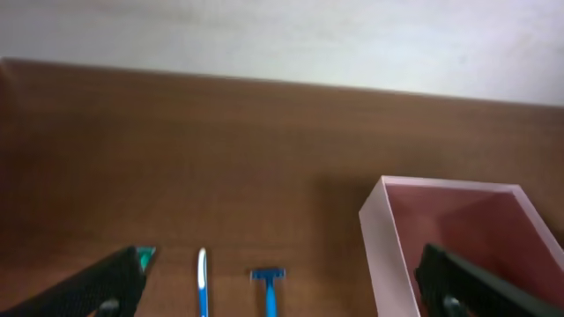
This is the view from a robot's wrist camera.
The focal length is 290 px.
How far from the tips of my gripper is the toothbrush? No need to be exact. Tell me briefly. About 29 centimeters straight-line.
